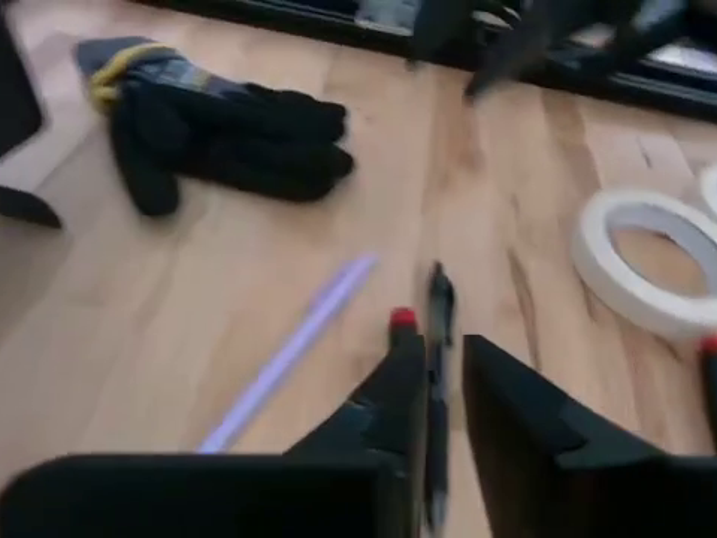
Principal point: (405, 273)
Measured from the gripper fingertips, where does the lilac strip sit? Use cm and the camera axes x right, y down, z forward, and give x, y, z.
(-4.0, -1.6, 15.4)
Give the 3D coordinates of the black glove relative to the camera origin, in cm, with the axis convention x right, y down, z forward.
(-9.5, -8.3, 29.1)
